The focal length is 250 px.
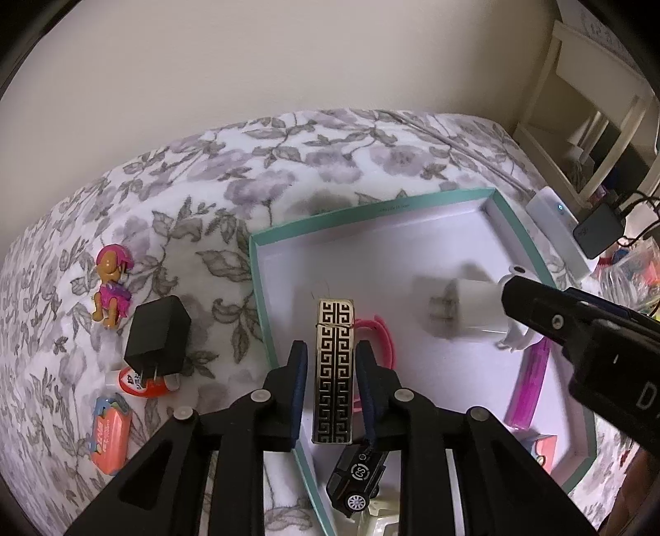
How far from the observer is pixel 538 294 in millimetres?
74

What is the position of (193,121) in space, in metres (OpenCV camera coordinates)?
(-0.196, -0.234, 0.273)

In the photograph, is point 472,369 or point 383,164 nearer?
point 472,369

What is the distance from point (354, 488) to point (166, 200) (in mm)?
303

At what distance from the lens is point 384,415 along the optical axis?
72 millimetres

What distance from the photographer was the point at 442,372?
0.156 metres

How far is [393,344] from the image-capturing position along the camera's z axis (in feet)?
0.543

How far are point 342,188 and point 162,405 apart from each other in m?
0.244

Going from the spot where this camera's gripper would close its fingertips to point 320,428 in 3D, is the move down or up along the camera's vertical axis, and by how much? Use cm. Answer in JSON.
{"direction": "down", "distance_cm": 3.6}

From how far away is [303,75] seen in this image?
0.254 meters

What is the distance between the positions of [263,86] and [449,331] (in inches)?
14.17

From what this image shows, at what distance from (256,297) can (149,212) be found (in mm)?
189

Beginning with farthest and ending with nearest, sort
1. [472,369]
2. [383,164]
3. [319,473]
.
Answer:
[383,164]
[472,369]
[319,473]

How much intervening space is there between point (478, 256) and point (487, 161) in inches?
6.18

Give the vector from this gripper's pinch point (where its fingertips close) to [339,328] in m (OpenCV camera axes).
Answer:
(0.006, -0.011, 0.003)

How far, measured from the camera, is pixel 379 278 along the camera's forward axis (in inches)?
7.33

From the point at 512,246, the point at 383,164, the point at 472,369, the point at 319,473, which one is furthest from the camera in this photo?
the point at 383,164

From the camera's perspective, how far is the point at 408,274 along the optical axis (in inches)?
7.38

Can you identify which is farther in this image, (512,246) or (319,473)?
(512,246)

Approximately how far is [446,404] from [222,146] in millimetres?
352

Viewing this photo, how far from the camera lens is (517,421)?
0.422 feet

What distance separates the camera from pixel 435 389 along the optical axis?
5.96 inches

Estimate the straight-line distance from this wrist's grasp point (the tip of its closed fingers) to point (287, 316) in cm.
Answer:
5.4

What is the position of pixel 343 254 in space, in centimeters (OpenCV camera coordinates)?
(1.1, -2.2, 19.5)

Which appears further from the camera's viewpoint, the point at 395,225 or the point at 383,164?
the point at 383,164

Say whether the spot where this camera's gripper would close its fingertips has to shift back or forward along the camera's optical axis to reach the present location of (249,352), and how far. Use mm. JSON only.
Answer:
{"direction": "forward", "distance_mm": 37}

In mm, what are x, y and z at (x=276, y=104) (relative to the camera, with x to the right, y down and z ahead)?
(-73, -250, 286)
